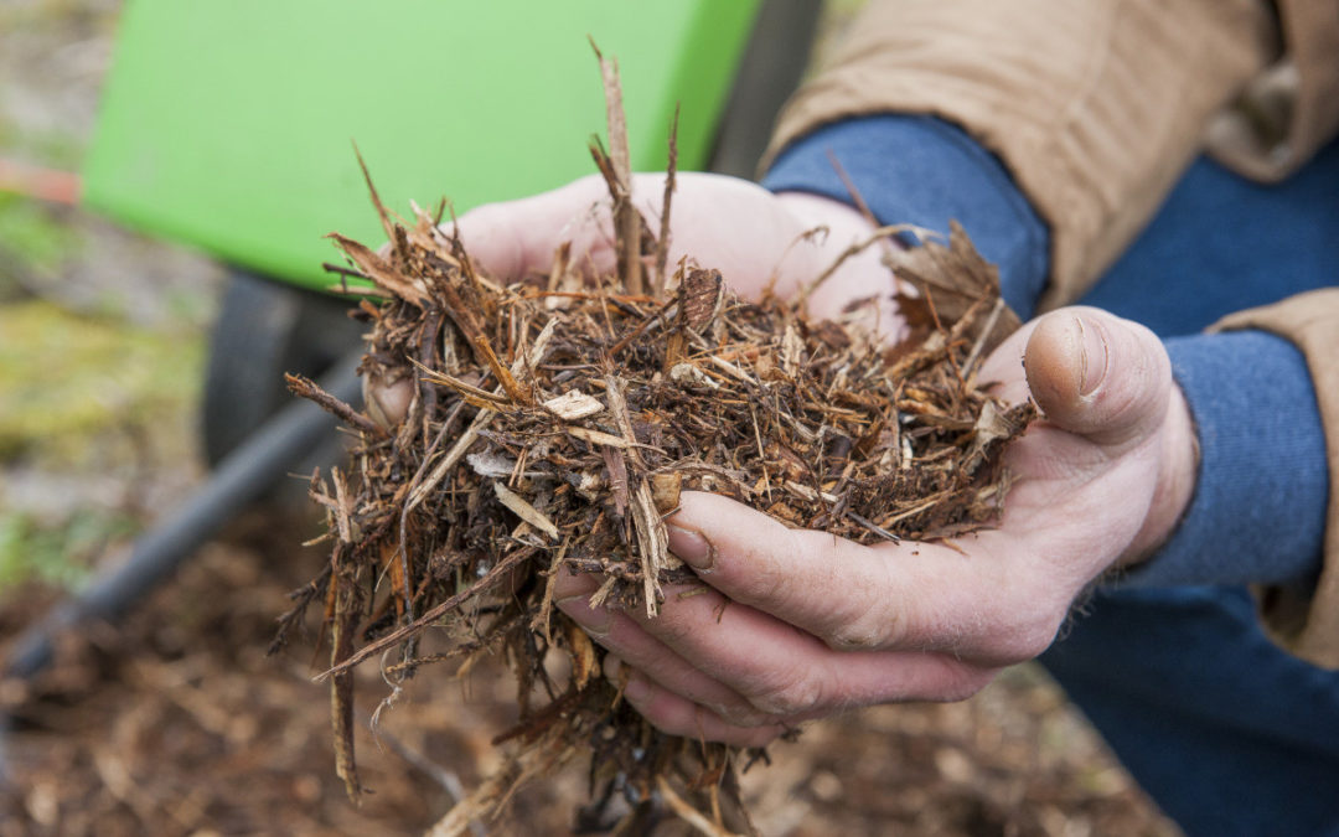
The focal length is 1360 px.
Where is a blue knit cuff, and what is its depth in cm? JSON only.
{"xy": [925, 189], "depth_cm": 46.1}
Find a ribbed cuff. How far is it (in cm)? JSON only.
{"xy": [1247, 465], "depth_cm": 39.1}
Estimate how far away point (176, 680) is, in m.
0.587
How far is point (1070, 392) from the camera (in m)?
0.328
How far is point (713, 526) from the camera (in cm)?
31.3
